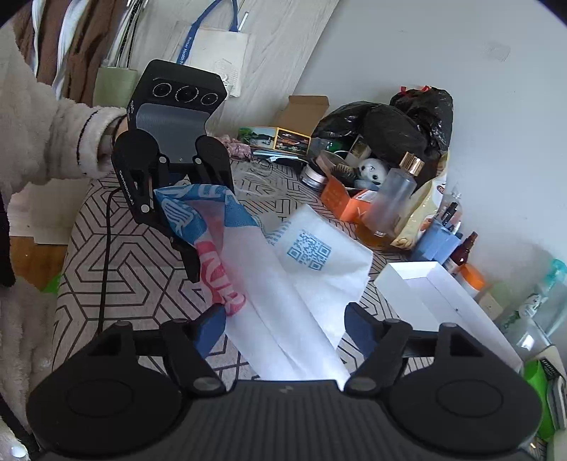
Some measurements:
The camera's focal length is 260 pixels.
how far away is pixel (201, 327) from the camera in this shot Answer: The camera is 9.7 cm from pixel (201, 327).
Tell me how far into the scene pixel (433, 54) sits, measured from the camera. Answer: Pixel (433, 54) sits about 51.4 cm away.
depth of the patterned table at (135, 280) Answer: About 21.9 cm from the camera.
